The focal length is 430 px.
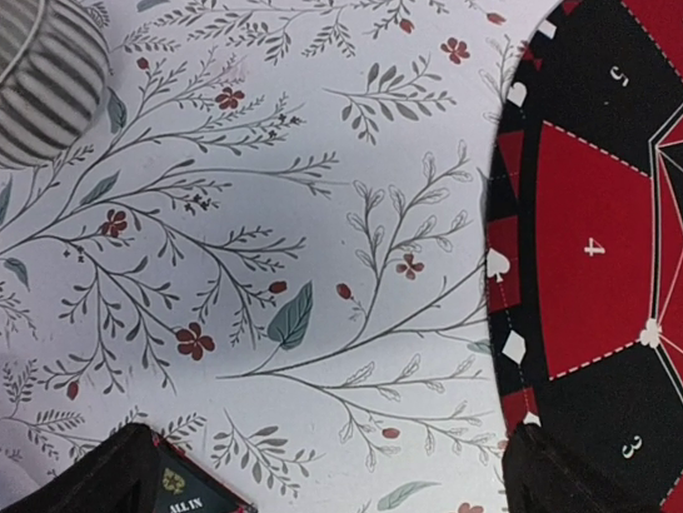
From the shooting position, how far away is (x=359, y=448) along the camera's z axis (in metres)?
0.189

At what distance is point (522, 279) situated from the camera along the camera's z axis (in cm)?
19.6

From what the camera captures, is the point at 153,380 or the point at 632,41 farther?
the point at 632,41

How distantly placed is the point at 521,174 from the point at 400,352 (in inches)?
4.23

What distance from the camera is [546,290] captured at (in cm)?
19.5

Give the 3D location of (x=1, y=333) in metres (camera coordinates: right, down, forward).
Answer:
(-0.200, 0.048, 0.195)

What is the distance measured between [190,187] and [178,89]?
5.9 centimetres

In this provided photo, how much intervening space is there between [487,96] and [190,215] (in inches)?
6.59

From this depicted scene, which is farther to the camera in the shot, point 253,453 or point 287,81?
point 287,81

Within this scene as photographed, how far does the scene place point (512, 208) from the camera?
200 millimetres

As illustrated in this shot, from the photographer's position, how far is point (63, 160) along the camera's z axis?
0.678ft

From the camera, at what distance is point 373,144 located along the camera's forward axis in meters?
0.207

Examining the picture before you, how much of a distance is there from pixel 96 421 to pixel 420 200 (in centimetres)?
20.3

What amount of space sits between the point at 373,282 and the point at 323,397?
0.193ft

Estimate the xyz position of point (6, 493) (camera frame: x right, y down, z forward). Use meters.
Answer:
(-0.151, 0.111, 0.132)

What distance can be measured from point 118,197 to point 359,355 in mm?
149

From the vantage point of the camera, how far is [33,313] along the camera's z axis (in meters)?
0.196

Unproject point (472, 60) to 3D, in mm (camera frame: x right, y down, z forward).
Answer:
(73, -108, 213)

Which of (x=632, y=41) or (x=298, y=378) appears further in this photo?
(x=632, y=41)

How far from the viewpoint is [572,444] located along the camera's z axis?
186mm

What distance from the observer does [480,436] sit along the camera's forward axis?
0.189 meters
